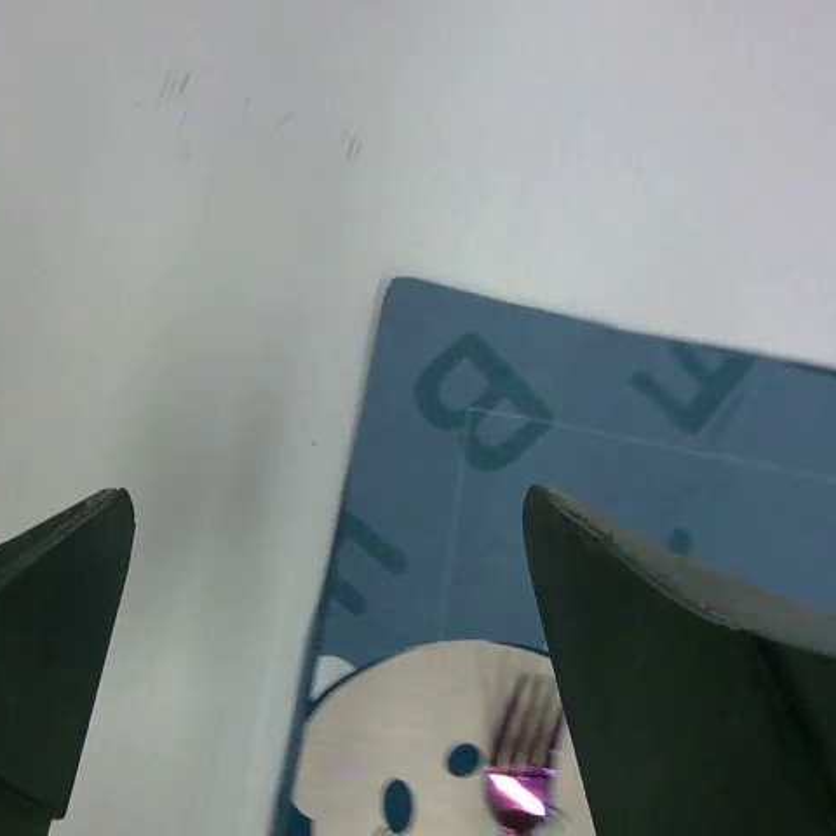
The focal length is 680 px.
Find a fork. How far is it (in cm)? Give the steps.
Location: (530, 727)
Endpoints: (491, 750), (553, 759)
Size in the image = √((553 − 491)² + (759 − 750)²) = 63 px
True size ≈ 2.5 cm
Distance from the camera = focal length × true size / size in the image = 680 × 2.5 / 63 = 27.0 cm
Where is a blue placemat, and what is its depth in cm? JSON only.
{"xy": [727, 453], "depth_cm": 30.2}
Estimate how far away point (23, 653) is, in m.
0.098
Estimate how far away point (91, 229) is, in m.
0.310
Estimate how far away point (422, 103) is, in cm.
33.8
